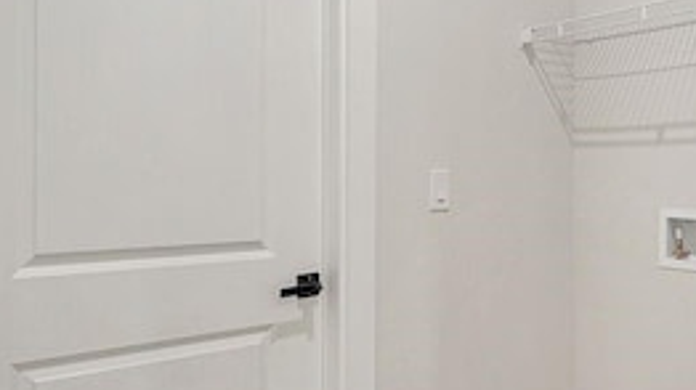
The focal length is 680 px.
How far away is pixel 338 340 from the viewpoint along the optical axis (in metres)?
1.78

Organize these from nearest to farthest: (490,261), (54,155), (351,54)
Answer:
(54,155), (351,54), (490,261)

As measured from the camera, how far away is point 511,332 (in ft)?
7.16

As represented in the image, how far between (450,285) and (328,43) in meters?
0.79

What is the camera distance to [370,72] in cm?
179

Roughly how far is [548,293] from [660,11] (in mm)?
1008

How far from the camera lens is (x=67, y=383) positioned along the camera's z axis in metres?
1.47

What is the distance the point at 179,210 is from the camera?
158 centimetres

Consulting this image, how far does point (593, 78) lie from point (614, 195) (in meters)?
0.42

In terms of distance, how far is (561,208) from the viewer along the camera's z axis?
7.65 feet

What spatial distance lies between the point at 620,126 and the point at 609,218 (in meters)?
0.32

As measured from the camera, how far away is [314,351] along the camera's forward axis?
1.81 metres

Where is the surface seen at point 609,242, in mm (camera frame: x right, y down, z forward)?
(915, 166, 2247)

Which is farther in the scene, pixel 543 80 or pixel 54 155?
pixel 543 80

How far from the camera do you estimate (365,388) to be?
1.80 m

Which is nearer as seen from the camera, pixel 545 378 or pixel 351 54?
pixel 351 54

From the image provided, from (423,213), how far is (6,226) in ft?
3.37

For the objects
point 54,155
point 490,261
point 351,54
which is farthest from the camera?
point 490,261

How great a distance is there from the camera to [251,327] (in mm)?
1692

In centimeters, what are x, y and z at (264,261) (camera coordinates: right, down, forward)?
(-19, 16, 170)

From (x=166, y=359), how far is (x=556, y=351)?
1.37 metres

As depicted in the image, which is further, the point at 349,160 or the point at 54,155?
the point at 349,160

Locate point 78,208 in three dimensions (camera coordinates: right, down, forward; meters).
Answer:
(-0.53, 0.03, 1.46)
